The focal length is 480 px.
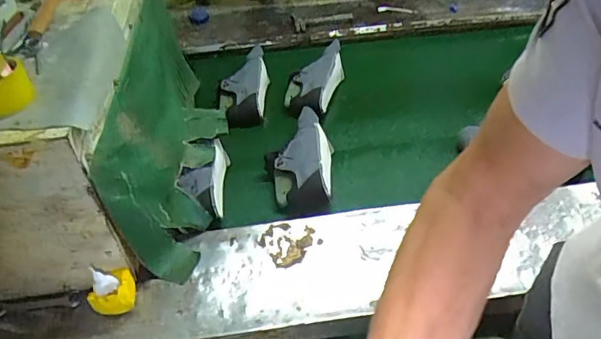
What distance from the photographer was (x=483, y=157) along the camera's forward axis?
0.39 m

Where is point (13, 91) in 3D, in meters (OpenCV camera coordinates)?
(-0.404, -0.109, 0.678)

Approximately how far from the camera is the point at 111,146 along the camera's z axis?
794mm

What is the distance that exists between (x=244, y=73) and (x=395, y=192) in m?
0.52

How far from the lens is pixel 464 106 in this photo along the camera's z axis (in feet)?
4.52

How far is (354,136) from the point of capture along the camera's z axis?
1.24m

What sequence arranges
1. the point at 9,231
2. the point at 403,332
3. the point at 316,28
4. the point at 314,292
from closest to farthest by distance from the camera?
the point at 403,332, the point at 9,231, the point at 314,292, the point at 316,28

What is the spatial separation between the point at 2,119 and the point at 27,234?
0.19 m

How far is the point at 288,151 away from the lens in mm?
1079

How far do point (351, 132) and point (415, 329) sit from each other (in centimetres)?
92.7

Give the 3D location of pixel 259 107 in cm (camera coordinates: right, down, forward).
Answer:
(-11.0, -16.4, 127.3)

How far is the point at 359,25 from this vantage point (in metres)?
1.49

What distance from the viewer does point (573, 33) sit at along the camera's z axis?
0.29 m

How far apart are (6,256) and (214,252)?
341mm

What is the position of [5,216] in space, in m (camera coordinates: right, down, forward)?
(-0.443, 0.071, 0.724)

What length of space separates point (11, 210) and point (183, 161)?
1.150ft

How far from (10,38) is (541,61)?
94.0 centimetres

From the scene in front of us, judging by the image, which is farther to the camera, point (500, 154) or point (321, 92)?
point (321, 92)

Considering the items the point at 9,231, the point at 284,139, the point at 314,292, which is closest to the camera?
the point at 9,231

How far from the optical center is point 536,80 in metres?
0.33

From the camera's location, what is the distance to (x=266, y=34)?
1.51 metres

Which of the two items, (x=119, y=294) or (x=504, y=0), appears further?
(x=504, y=0)
